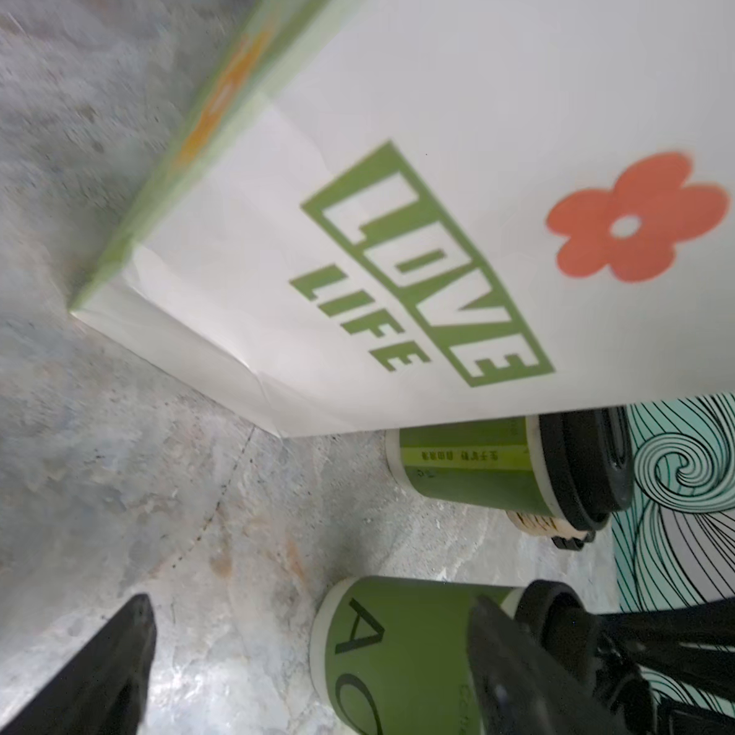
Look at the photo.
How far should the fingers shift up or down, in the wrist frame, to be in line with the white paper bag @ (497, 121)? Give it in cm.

9.2 cm up

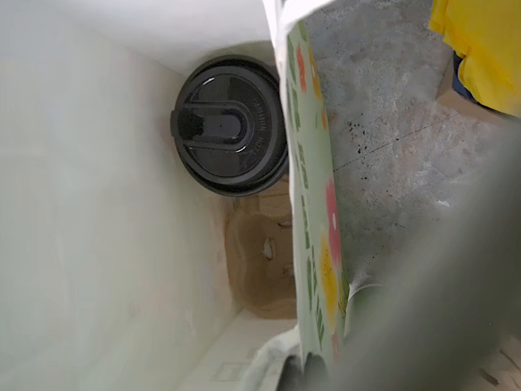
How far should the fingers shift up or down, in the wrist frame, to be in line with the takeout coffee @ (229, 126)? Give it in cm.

2.2 cm up

